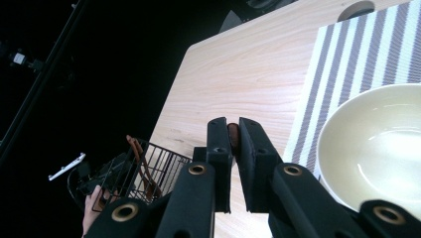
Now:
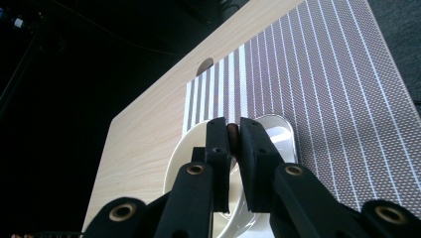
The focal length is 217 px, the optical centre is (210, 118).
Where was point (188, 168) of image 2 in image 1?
on the gripper
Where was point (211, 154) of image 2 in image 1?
on the gripper
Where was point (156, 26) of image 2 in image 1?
out of view
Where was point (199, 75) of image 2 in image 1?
[343, 21]
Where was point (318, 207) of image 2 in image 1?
on the gripper
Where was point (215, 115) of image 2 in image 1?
[369, 75]
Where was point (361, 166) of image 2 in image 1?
out of view
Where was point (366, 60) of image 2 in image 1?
out of view
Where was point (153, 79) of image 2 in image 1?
[220, 12]
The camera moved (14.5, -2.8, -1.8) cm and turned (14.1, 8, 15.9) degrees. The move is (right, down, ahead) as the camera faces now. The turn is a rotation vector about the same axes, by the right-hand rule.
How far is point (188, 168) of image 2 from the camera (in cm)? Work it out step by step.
Same point in image 1: it moves with the camera, so can't triangulate
Depth ≈ 7.2 cm
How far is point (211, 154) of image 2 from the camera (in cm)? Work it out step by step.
Same point in image 1: it moves with the camera, so can't triangulate
Depth ≈ 7.8 cm
